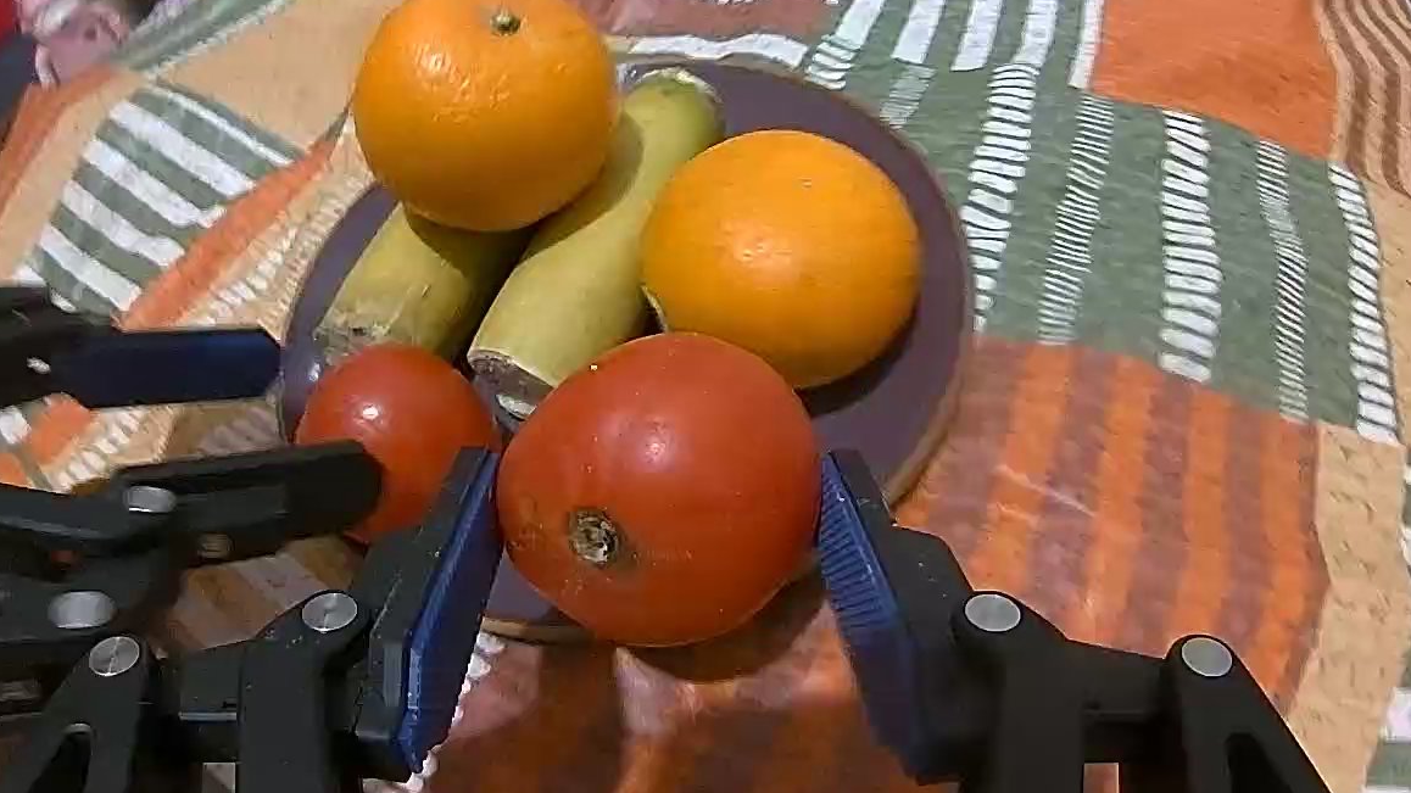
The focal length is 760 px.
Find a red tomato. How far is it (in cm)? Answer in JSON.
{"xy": [658, 492], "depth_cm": 9.9}
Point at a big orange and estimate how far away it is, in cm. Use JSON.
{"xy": [481, 102], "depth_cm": 15.9}
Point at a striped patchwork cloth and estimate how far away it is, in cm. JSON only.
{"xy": [1267, 405], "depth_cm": 14.4}
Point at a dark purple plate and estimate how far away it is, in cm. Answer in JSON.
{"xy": [888, 411], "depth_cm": 16.2}
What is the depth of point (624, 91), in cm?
23.4
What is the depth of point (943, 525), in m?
0.15
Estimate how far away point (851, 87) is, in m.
0.26
